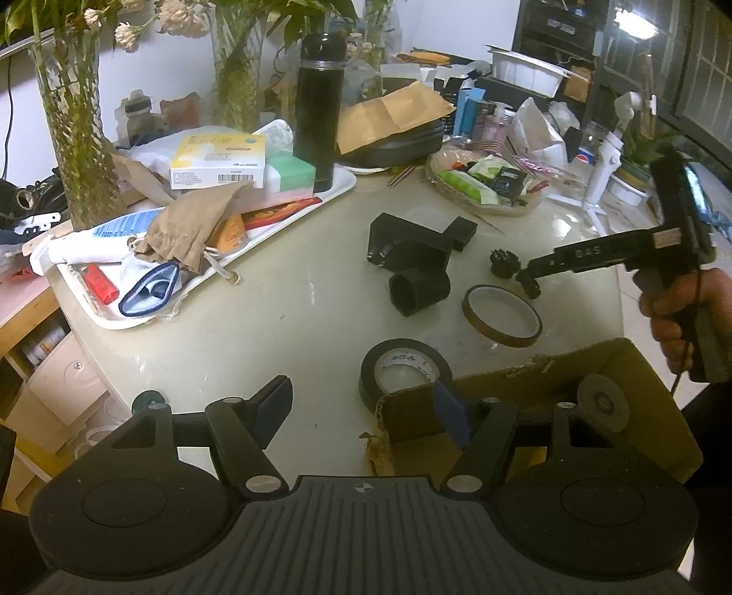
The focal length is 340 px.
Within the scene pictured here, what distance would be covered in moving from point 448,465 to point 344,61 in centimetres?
47.4

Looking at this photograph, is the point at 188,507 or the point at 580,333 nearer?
the point at 188,507

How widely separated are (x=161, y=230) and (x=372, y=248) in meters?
0.222

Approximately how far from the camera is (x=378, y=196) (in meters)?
0.512

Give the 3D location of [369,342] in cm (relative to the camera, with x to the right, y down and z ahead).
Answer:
(0.6, 3.4, 30.4)

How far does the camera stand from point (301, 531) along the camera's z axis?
4.8 centimetres

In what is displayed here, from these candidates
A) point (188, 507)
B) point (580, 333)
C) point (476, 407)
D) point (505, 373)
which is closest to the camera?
point (188, 507)

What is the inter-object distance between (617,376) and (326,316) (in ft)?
0.919

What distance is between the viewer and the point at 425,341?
0.310 meters

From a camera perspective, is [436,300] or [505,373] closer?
[505,373]

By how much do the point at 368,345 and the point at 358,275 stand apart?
9.7cm

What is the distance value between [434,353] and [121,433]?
24.2 cm

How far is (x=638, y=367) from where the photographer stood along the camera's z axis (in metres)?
0.215

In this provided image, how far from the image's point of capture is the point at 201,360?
26.8cm

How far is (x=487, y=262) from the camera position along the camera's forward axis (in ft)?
1.372

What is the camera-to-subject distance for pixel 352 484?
0.061m

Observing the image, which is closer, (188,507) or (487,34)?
(188,507)

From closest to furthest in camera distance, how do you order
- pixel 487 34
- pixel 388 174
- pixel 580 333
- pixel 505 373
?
pixel 505 373 → pixel 580 333 → pixel 388 174 → pixel 487 34

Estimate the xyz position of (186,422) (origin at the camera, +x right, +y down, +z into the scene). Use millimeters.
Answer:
(-52, 34, 86)

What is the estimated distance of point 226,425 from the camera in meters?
0.084

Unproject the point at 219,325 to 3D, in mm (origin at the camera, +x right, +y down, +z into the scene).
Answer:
(-134, 19, 297)

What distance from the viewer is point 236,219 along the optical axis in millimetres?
332

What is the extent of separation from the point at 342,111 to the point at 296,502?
0.609 metres
